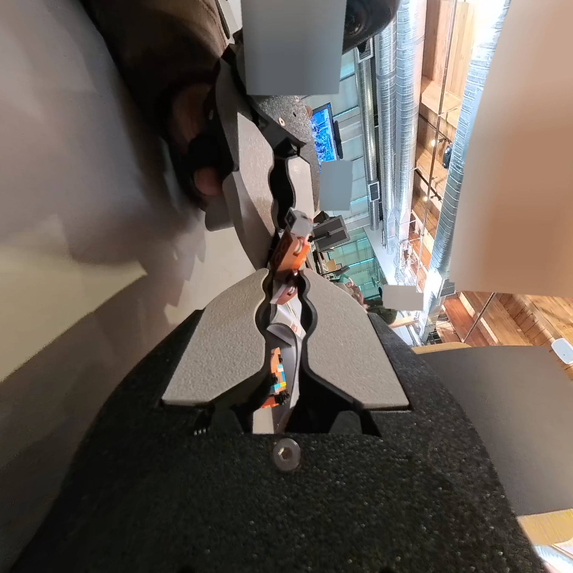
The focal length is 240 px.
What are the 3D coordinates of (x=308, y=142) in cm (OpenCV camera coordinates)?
(1.8, -11.5, 19.2)

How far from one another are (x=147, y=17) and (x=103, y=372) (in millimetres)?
228

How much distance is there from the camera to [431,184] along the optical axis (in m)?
4.526

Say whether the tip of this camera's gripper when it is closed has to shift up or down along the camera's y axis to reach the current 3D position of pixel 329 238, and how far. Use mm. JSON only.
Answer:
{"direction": "up", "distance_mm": 425}

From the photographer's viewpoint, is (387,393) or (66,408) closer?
(387,393)

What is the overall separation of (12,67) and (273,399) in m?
0.251

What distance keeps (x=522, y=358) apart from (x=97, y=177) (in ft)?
2.760

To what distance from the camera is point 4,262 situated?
0.086m

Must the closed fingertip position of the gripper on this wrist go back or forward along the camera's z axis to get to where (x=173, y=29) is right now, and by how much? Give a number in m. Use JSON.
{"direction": "forward", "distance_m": 0.023}

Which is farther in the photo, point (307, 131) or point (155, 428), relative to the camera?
point (307, 131)

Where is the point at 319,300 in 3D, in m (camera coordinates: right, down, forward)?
(0.014, 0.006, 0.102)

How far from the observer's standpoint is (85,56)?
0.502ft

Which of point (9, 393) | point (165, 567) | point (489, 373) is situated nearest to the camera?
point (165, 567)

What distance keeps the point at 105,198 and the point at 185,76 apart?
0.115 m

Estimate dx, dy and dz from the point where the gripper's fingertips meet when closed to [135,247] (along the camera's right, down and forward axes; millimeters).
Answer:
(-92, -16, 2)

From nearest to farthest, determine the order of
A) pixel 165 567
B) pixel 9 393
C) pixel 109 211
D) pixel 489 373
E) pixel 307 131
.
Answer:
pixel 165 567, pixel 9 393, pixel 109 211, pixel 307 131, pixel 489 373

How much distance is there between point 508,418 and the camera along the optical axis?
49.3 cm

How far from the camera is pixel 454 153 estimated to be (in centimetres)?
272.3

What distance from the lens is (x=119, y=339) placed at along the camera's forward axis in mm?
119

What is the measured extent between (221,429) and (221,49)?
0.264 m

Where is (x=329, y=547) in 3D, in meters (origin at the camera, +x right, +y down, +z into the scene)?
(0.007, 0.042, 0.039)

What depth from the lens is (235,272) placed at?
0.279 metres

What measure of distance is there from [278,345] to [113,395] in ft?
0.913

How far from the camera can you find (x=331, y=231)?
7.090 ft

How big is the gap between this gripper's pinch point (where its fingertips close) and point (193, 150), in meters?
0.102

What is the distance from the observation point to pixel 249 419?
7.92 inches
